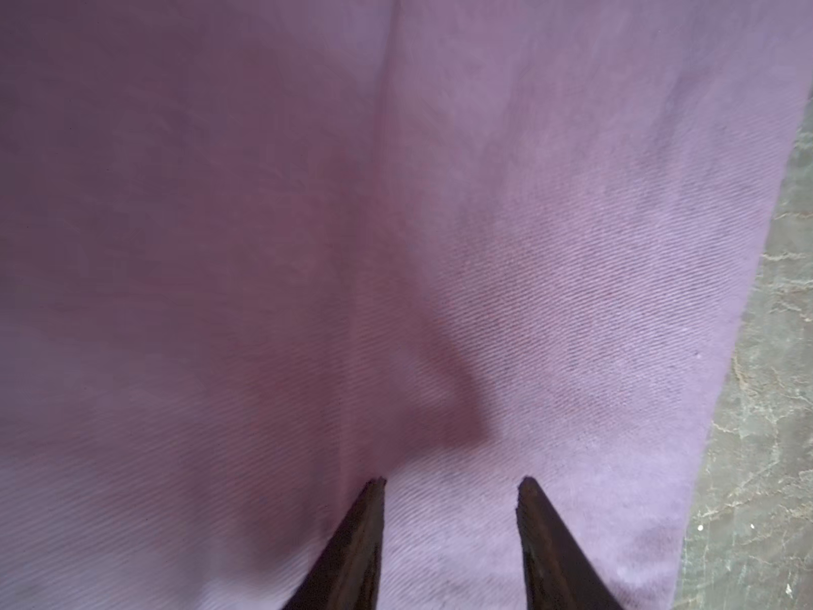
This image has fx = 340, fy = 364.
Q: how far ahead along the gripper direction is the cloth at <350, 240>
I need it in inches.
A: 1.1in along the approach axis.
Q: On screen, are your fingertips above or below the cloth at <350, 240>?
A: The fingertips appear below the cloth at <350, 240> in the image.
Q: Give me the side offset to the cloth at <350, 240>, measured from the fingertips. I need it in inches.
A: Probably 1.1in to the left.
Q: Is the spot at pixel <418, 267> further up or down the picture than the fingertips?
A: In the picture, the spot at pixel <418, 267> appears further up.
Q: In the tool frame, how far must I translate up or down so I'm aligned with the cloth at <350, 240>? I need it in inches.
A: You'd move 2.4in up.
